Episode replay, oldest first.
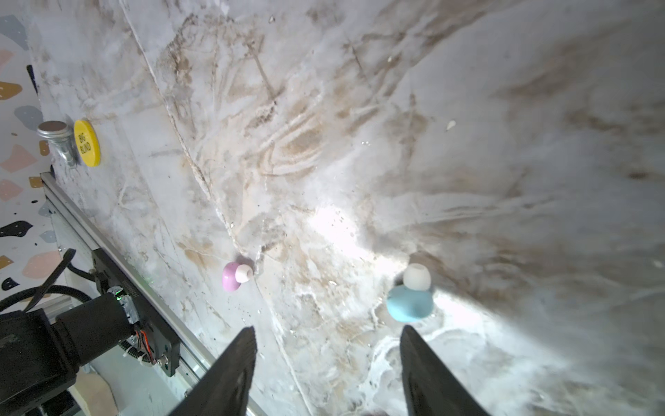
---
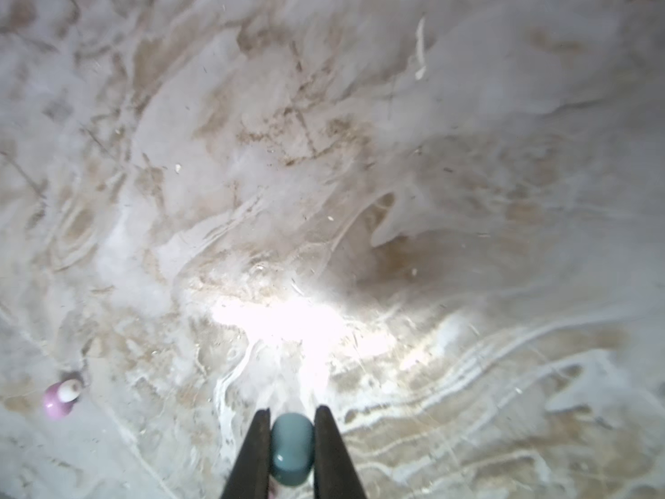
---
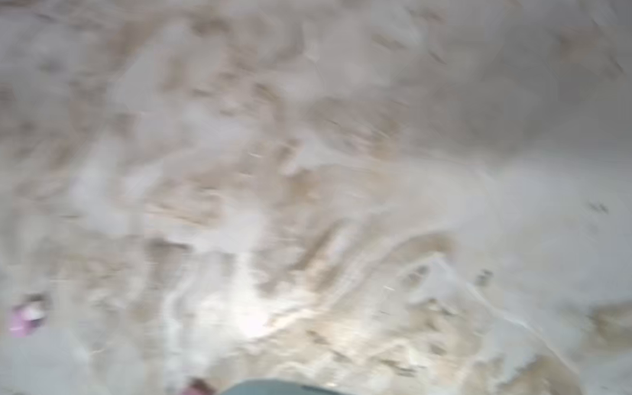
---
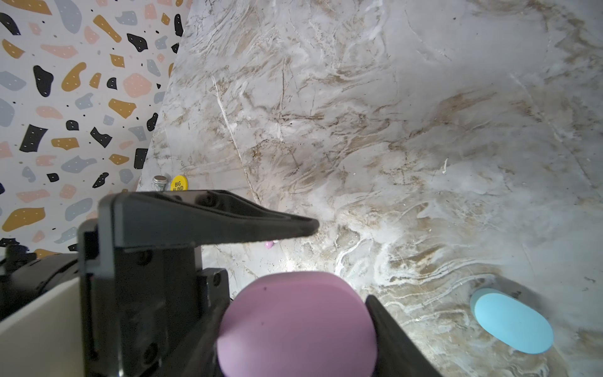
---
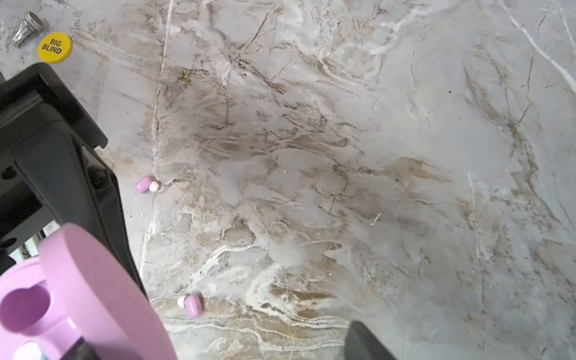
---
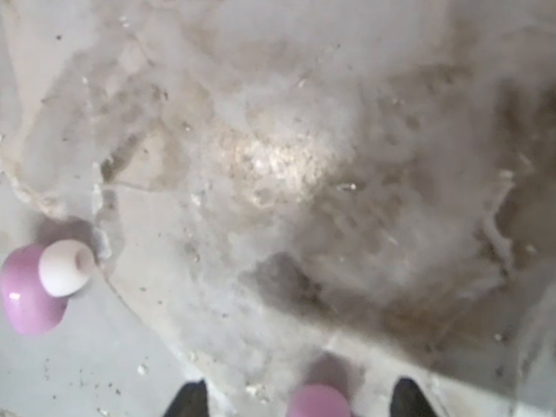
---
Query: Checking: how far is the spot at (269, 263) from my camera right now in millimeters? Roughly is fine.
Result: 113 mm.
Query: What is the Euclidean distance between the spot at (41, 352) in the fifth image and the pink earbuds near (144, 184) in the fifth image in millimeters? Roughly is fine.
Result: 285 mm.
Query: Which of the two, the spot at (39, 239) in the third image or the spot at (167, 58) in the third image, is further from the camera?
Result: The spot at (39, 239) in the third image.
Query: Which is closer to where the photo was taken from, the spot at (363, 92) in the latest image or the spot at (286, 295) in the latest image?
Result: The spot at (363, 92) in the latest image.
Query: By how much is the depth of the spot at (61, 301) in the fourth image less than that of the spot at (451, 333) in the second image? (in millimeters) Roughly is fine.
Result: 54 mm.
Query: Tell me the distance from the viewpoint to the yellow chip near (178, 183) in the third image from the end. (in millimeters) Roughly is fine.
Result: 466 mm.
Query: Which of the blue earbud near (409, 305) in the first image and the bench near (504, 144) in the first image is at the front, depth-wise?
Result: The bench.
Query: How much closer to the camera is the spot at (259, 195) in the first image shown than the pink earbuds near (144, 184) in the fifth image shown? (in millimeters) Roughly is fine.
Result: 209 mm.
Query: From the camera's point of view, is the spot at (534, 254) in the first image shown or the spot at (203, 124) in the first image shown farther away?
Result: The spot at (203, 124) in the first image shown.
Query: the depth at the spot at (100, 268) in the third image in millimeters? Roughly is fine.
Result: 264 mm.
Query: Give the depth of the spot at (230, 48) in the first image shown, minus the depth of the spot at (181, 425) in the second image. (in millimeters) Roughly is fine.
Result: -32 mm.
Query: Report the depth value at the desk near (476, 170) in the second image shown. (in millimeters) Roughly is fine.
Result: 119 mm.
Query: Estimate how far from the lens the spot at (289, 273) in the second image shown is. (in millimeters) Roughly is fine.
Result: 139 mm.
